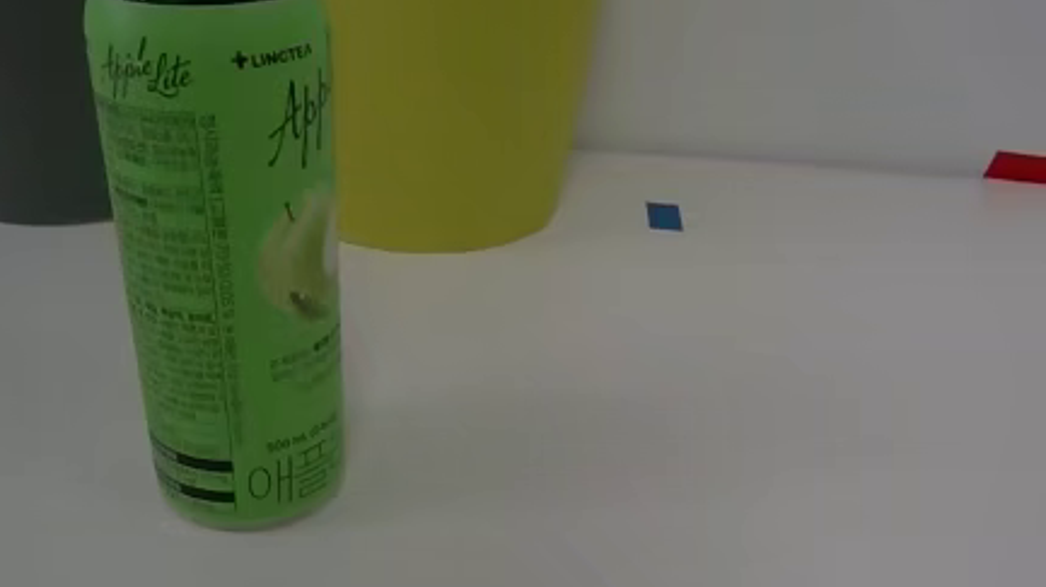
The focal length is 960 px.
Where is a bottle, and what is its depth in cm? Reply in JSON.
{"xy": [211, 68], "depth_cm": 22.1}
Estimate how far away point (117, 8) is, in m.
0.219
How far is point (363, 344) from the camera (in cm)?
40.9
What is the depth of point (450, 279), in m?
0.465
